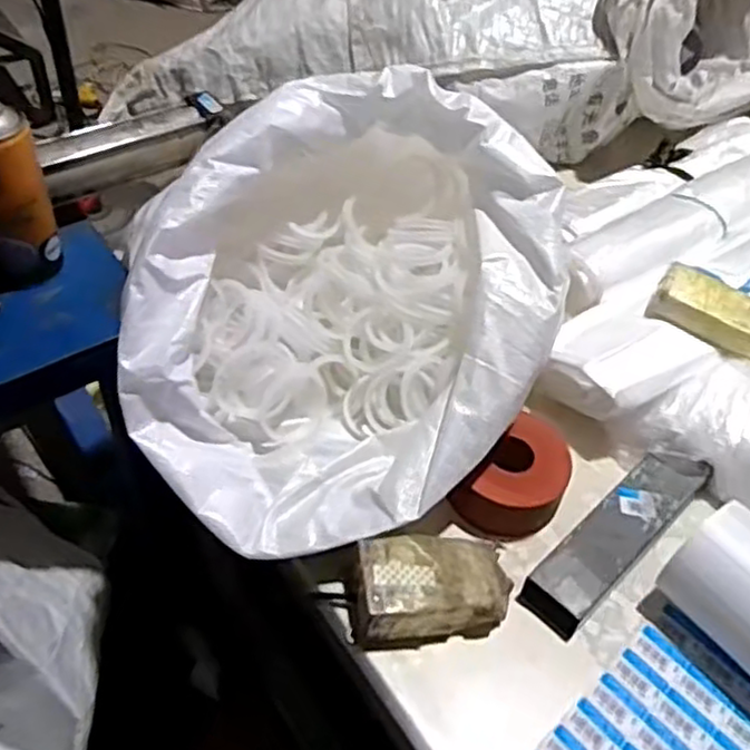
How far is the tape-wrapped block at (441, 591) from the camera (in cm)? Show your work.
Endpoints: (349, 590), (511, 589)
Physical size ~ 12.0 cm
Apparent size = sqrt((511 - 349)**2 + (590 - 589)**2) = 162 px
Focal length ~ 760 px
Distance from the camera = focal length * physical size / apparent size = 760 * 12.0 / 162 = 56.3 cm
